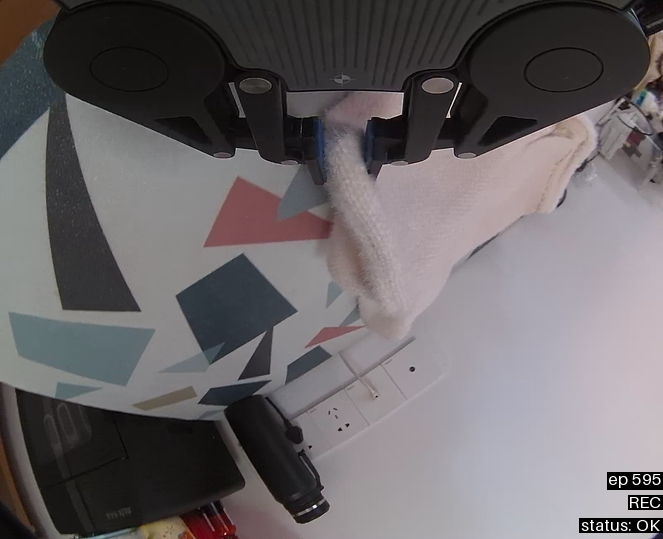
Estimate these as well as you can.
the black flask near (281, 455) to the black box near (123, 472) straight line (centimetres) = 27.1
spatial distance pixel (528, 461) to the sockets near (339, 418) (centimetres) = 41.2
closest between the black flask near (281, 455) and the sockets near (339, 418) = black flask
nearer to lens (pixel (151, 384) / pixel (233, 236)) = pixel (233, 236)
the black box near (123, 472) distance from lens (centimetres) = 22.0
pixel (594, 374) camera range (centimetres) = 49.8
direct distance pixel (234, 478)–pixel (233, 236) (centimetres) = 49.8
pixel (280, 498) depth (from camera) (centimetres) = 38.3
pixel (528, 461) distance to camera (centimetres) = 44.1
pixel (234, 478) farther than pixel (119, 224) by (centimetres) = 29.2
